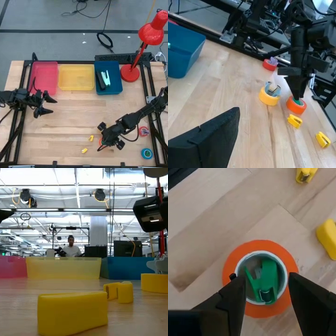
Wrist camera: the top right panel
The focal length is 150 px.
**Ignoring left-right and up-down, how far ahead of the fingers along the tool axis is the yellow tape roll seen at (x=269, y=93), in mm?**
308 millimetres.

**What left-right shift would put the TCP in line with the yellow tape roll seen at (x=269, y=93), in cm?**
That's 2.5 centimetres left.

